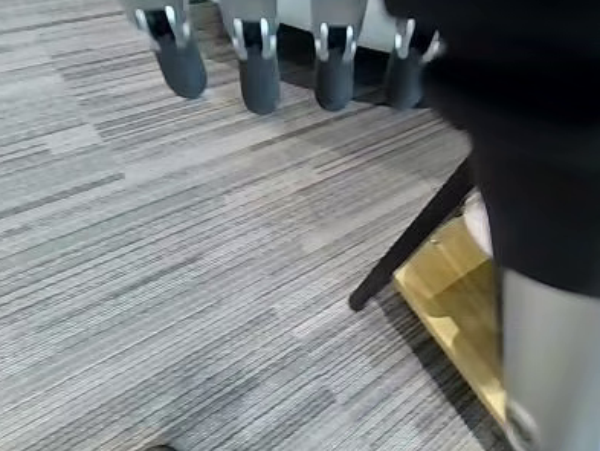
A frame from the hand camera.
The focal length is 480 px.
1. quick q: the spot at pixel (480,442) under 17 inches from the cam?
No.
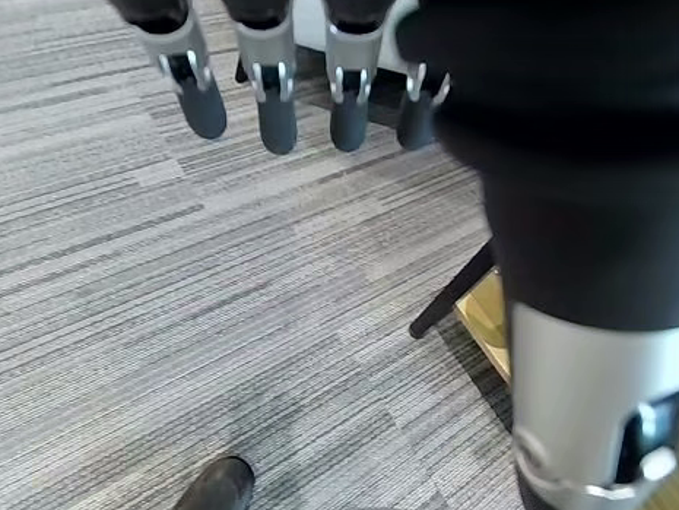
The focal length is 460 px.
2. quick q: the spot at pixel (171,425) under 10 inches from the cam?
No.
